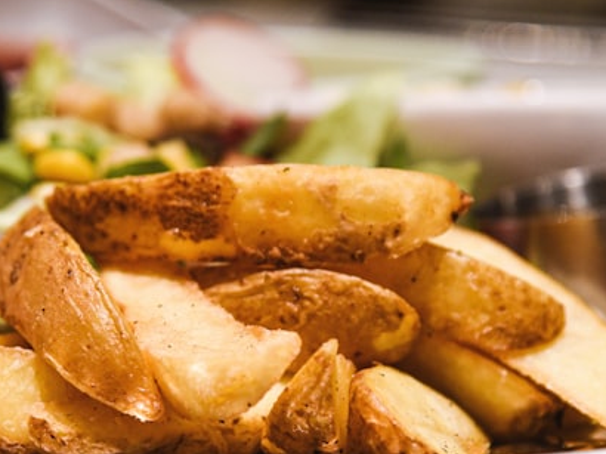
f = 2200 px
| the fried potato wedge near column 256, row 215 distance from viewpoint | 15.3 inches. |
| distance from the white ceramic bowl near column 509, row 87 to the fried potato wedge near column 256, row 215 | 6.0 inches. |
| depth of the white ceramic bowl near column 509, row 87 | 20.5 inches. |
